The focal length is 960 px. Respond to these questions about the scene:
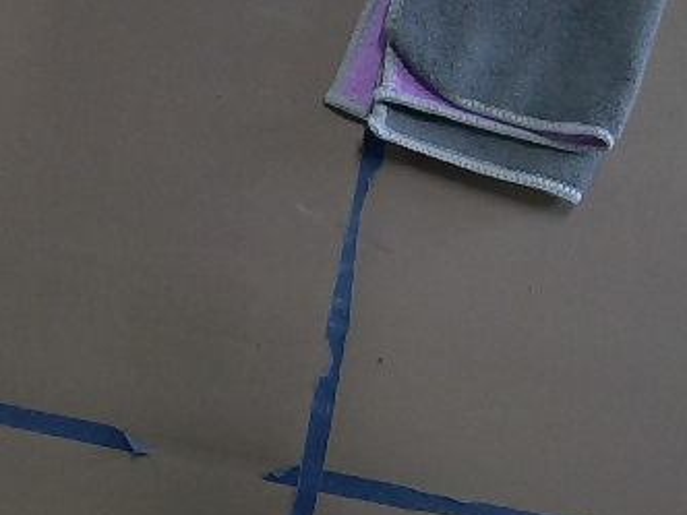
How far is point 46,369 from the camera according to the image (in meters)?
0.43

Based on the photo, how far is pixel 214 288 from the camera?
17.03 inches

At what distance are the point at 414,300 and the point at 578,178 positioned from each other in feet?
0.29

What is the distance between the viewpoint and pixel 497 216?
43.9 centimetres

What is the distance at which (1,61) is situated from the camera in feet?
1.44

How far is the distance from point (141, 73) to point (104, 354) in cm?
13.2

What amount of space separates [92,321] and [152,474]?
0.07 metres

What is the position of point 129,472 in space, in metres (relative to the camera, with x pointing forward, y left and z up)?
(0.424, 0.096, -0.097)

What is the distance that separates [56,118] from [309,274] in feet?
0.45

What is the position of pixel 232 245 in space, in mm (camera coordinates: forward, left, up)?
(434, 51, 6)

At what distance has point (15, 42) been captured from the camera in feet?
1.44

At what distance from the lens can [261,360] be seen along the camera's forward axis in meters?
0.43

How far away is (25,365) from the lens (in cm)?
42.7

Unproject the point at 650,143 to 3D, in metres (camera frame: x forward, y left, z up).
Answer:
(0.444, -0.138, 0.051)

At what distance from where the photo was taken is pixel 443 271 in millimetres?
436

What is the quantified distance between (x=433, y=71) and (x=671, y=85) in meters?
0.11

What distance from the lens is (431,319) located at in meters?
0.43

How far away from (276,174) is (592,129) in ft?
0.46
